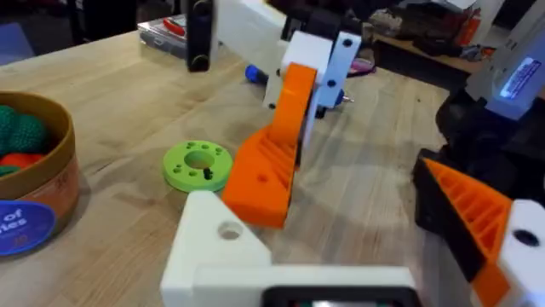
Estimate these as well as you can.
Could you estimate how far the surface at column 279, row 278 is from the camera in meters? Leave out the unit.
0.082

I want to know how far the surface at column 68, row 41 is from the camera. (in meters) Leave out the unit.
2.545

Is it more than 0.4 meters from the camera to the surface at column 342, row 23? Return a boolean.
False

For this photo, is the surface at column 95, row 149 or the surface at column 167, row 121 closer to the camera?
surface at column 95, row 149

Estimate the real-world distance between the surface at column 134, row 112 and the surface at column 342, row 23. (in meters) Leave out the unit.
0.361

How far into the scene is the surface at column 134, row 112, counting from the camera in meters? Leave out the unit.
0.488

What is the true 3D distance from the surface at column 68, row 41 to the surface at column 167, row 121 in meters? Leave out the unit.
2.696

